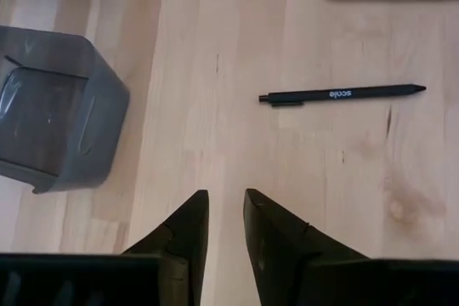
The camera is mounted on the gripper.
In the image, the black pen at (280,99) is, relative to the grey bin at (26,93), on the right.
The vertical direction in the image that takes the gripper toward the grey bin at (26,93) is up.
